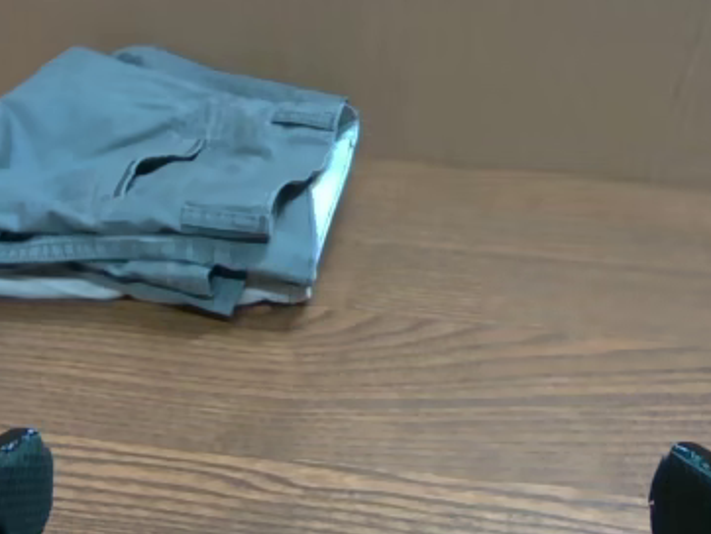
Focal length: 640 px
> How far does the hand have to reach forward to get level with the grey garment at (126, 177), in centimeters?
28.5 centimeters from the fingertips.
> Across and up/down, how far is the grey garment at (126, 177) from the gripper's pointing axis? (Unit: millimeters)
Move the gripper 137 millimeters left and 60 millimeters down.
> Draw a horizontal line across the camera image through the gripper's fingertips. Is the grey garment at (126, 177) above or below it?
The grey garment at (126, 177) appears above the gripper's fingertips in the camera image.
